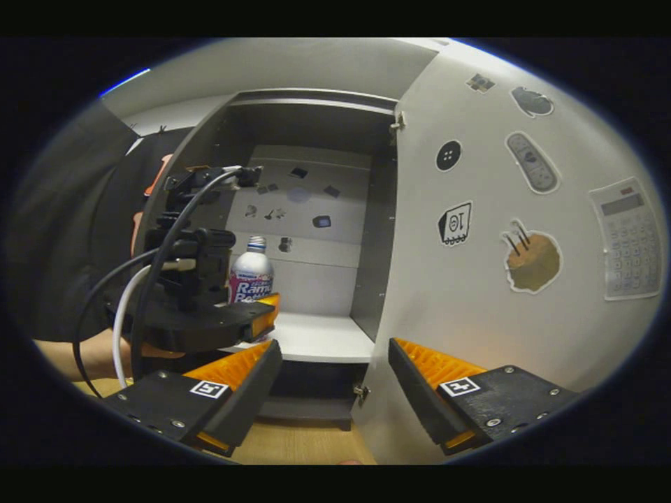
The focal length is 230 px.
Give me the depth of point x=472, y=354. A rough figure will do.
Roughly 5 inches.
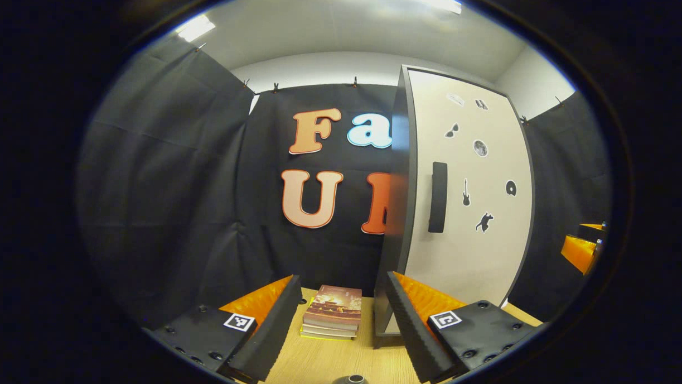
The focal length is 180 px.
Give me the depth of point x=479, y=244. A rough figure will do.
Roughly 12 inches.
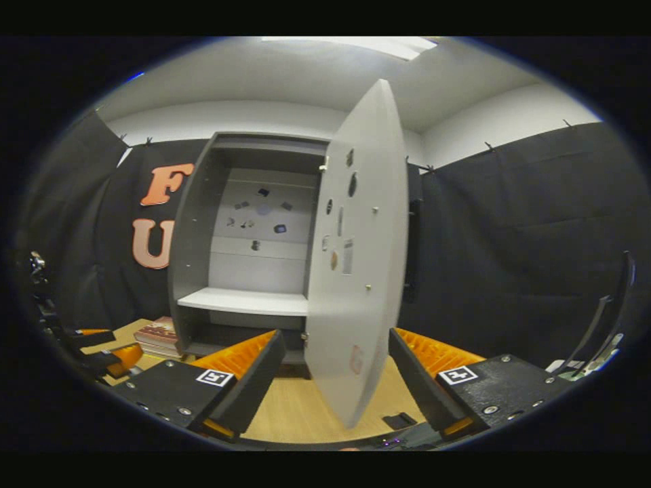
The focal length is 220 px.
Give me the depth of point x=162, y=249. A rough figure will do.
Roughly 35 inches.
